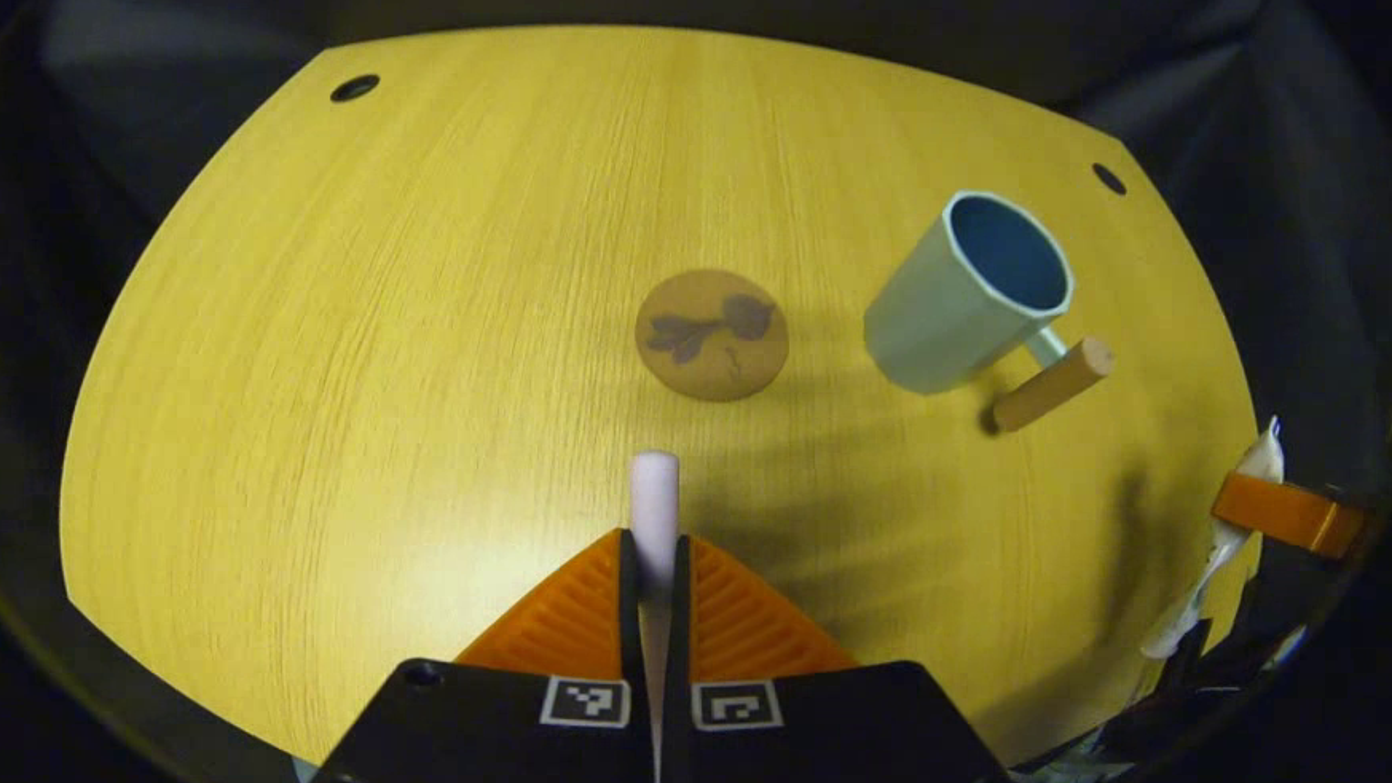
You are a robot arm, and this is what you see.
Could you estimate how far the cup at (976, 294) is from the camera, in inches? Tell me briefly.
It's roughly 7.3 inches from the lens.
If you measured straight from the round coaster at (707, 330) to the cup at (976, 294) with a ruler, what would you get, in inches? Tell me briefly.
Looks like 5.7 inches.
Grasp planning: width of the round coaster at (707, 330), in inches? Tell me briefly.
Looks like 3.4 inches.
